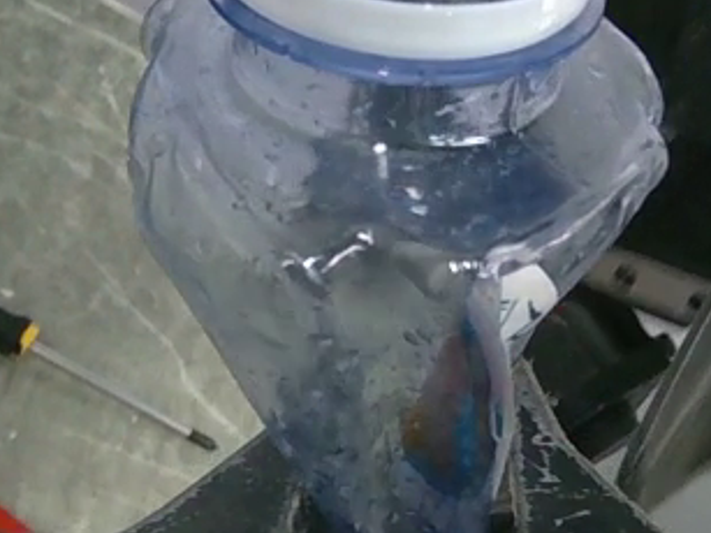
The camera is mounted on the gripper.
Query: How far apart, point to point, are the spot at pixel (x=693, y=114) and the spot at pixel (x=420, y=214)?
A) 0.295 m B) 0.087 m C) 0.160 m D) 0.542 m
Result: C) 0.160 m
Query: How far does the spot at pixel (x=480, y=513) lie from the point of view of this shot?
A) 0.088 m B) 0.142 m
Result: A) 0.088 m
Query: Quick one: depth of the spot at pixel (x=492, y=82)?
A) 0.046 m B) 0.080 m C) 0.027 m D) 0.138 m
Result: B) 0.080 m
